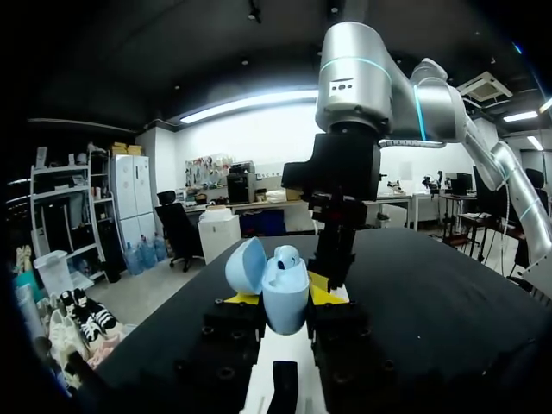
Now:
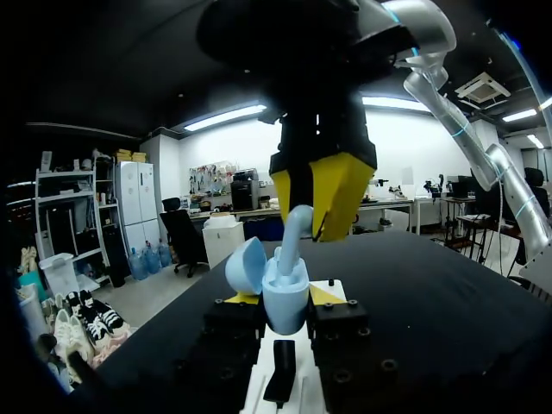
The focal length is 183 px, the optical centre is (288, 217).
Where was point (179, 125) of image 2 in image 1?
[175, 117]
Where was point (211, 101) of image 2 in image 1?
[207, 93]
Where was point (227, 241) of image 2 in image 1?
[222, 235]
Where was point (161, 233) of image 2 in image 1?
[157, 227]
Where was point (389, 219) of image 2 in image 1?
[387, 214]
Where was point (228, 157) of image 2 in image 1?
[224, 149]
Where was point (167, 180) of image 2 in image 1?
[163, 173]
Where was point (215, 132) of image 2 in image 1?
[211, 124]
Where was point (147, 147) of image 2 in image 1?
[143, 140]
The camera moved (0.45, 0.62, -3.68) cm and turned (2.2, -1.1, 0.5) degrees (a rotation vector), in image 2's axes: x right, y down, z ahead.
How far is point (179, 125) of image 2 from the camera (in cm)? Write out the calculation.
In image 1: (175, 117)
Lens distortion: too large to triangulate
Estimated depth ≈ 284.9 cm
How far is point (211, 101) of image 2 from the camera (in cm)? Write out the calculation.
In image 1: (207, 93)
Lens distortion: too large to triangulate
Estimated depth ≈ 264.2 cm
